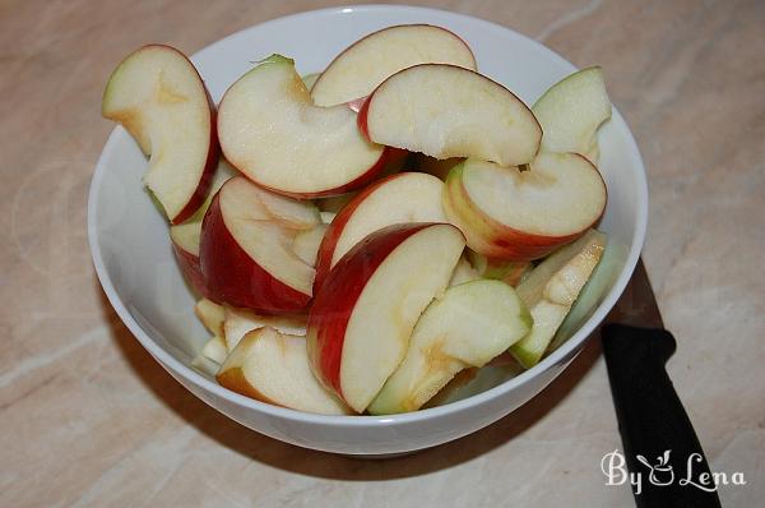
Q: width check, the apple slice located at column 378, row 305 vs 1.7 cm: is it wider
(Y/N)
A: Y
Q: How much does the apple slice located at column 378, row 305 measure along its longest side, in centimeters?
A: approximately 7.1 cm
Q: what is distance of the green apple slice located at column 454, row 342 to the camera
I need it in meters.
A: approximately 0.516 m
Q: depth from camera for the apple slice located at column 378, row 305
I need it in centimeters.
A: approximately 50.7 cm
